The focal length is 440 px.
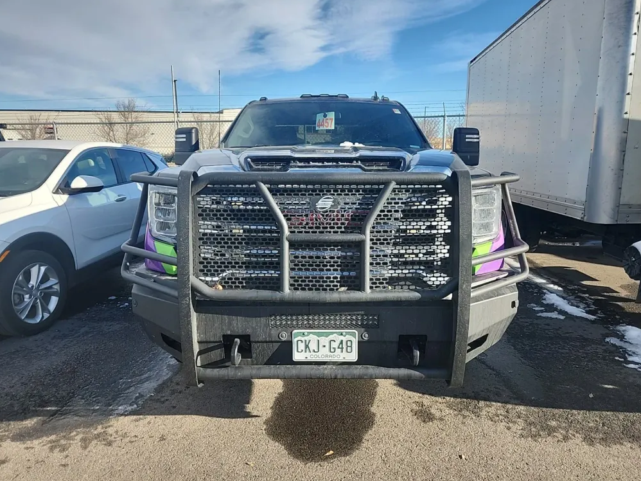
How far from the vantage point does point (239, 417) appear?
3010mm

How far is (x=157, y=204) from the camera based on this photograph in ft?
8.68

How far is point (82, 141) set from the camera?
219 inches

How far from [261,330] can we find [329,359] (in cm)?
41

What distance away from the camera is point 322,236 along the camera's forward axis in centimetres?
231

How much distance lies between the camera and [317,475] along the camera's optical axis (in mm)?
2461

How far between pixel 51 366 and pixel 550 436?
381 cm

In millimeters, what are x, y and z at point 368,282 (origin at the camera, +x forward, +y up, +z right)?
(2349, -224, 256)

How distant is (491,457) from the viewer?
2.58m

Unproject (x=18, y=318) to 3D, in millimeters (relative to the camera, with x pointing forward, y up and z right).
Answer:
(4101, -719, -2781)

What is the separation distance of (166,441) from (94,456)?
1.32 ft

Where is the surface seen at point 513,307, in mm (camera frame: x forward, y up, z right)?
(2646, -404, 1165)

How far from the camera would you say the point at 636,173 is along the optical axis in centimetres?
416

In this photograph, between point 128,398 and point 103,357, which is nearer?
point 128,398

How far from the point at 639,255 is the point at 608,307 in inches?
41.1

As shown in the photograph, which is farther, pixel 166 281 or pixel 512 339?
pixel 512 339

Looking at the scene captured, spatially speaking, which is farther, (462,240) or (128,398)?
(128,398)

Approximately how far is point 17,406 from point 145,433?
3.51 feet

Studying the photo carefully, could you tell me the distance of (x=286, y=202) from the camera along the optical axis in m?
2.37

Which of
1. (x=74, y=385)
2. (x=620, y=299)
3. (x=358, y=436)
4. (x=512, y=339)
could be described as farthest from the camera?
(x=620, y=299)

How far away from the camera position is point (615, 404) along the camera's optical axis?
310cm

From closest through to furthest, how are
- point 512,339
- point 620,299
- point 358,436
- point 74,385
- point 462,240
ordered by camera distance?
point 462,240, point 358,436, point 74,385, point 512,339, point 620,299

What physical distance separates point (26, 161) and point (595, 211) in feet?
20.1
